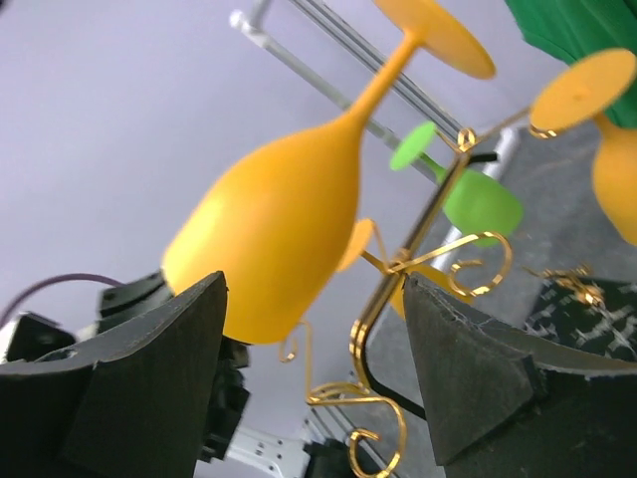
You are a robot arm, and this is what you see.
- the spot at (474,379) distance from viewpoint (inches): 3.3
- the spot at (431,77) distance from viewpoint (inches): 34.4
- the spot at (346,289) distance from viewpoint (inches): 36.4
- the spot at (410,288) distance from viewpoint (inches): 5.5
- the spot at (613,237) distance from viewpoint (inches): 20.3
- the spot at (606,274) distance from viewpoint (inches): 19.5
